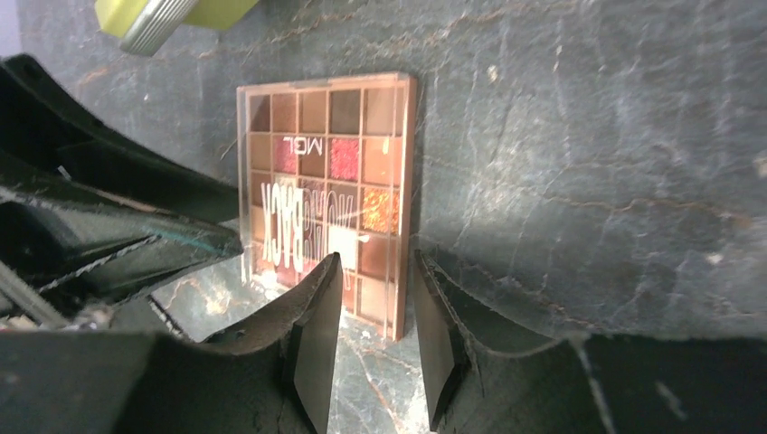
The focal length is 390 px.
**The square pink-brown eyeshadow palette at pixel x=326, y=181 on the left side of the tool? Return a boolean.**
true

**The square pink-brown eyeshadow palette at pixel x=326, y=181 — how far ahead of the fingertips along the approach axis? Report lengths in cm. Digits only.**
4.1

